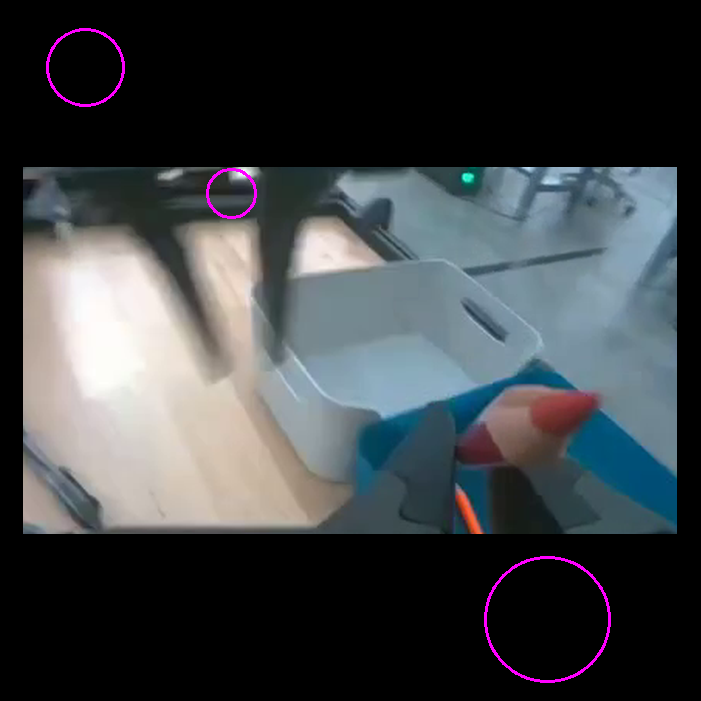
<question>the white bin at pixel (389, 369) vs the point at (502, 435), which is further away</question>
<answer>The white bin at pixel (389, 369).</answer>
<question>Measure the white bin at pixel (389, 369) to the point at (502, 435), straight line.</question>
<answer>0.367 m.</answer>
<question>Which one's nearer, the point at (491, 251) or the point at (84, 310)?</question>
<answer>The point at (84, 310).</answer>
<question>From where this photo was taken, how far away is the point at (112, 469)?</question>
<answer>0.324 m.</answer>
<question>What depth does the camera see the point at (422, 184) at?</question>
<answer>3.467 m.</answer>
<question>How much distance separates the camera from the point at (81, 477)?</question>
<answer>0.317 m.</answer>
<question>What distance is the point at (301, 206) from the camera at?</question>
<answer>0.200 m.</answer>
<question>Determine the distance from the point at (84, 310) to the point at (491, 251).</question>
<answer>2.621 m.</answer>
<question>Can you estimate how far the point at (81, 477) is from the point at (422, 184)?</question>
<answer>3.452 m.</answer>
